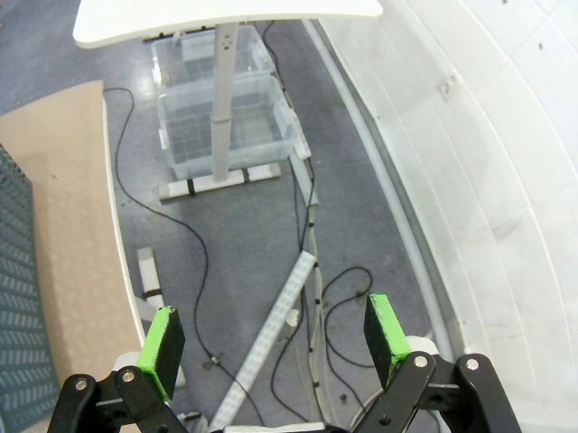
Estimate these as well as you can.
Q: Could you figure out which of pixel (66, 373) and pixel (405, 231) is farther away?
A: pixel (405, 231)
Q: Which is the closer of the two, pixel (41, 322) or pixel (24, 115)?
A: pixel (41, 322)
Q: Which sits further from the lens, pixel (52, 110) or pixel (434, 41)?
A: pixel (434, 41)
